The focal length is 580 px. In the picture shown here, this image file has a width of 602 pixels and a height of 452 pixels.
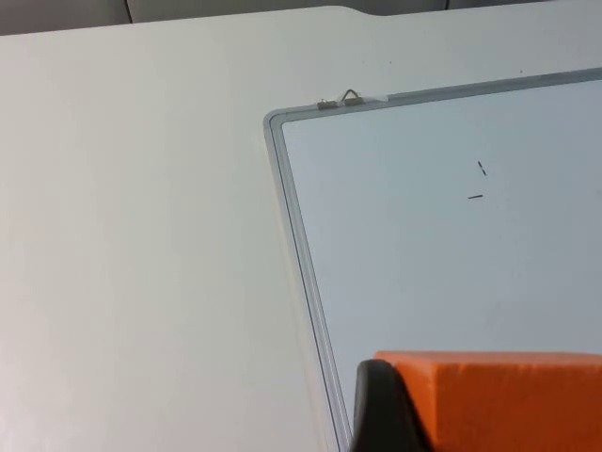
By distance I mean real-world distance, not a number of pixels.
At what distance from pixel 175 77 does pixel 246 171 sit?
154 millimetres

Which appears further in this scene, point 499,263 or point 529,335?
point 499,263

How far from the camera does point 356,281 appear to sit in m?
0.456

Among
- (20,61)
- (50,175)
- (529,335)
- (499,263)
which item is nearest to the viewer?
(529,335)

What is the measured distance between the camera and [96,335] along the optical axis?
0.433 m

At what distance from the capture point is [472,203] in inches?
19.62

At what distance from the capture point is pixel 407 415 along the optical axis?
9.0 centimetres

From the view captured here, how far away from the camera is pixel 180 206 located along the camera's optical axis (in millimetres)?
504

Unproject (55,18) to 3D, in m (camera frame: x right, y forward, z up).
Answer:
(-0.299, 0.699, 0.261)

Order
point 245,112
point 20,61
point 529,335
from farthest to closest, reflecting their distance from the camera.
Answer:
point 20,61 → point 245,112 → point 529,335

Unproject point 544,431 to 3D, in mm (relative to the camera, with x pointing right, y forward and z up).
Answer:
(38, 91, -31)

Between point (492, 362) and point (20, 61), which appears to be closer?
point (492, 362)

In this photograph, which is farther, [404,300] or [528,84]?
[528,84]

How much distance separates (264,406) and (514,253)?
0.232 metres

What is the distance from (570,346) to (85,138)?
17.91 inches

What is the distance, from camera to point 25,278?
46.2cm

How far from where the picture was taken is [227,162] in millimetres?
534

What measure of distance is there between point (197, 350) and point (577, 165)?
1.211ft

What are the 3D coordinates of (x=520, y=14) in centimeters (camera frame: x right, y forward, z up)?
(24.8, 66.7, 25.4)

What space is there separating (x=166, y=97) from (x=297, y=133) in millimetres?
143

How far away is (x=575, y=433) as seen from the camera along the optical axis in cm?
9.0

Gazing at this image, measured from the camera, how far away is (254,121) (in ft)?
1.858

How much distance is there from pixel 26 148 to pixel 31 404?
0.830ft
